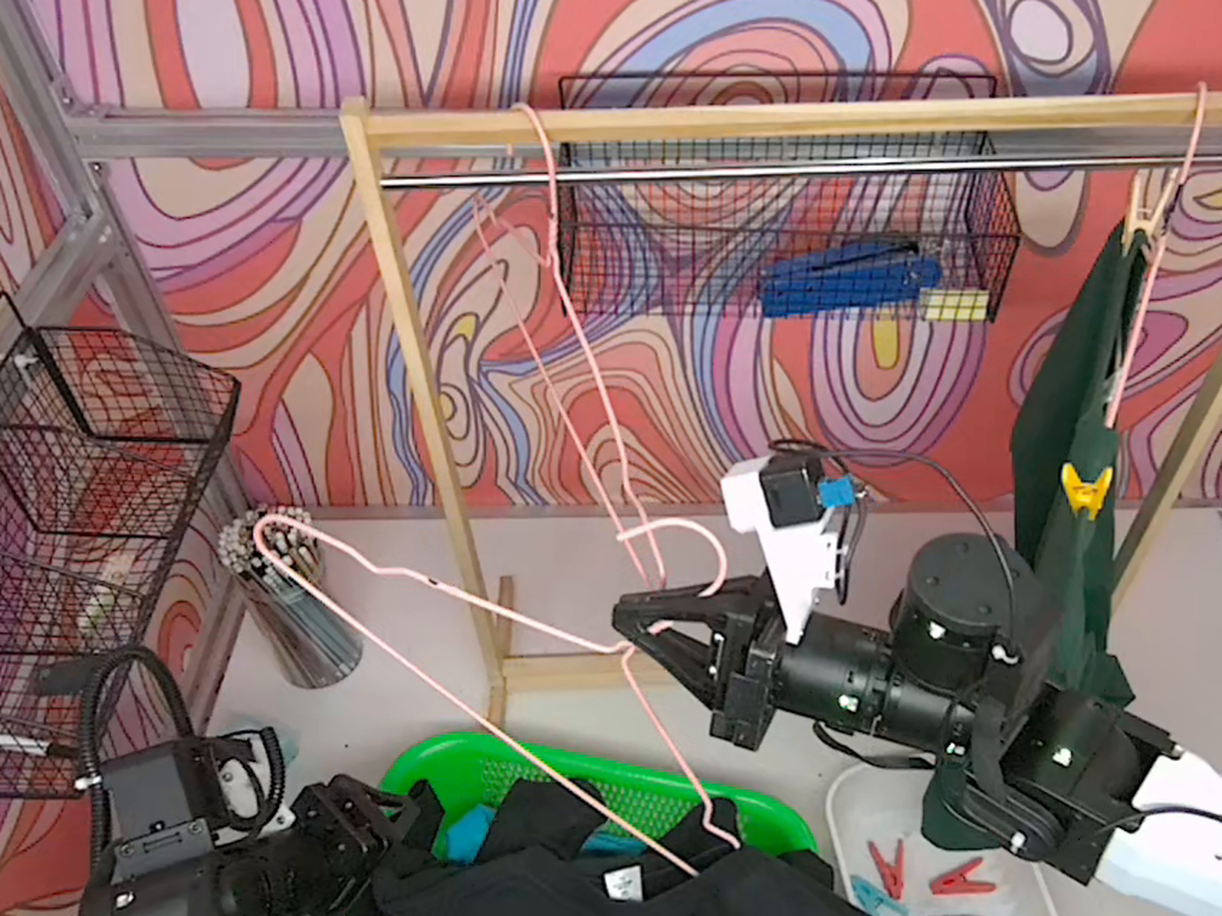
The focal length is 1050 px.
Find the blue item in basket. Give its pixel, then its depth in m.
(824, 281), 0.836 m
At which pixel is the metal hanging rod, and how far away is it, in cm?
(742, 171), 63.2 cm
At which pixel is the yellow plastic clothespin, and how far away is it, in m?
(1087, 495), 0.645 m
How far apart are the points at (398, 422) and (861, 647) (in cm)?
78.8
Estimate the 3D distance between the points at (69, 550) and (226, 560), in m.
0.140
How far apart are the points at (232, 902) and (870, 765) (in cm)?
34.6
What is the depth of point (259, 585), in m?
0.953
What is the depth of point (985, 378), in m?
1.142
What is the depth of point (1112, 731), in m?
0.515
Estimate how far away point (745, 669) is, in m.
0.526
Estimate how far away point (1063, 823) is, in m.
0.499
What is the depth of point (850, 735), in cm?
57.8
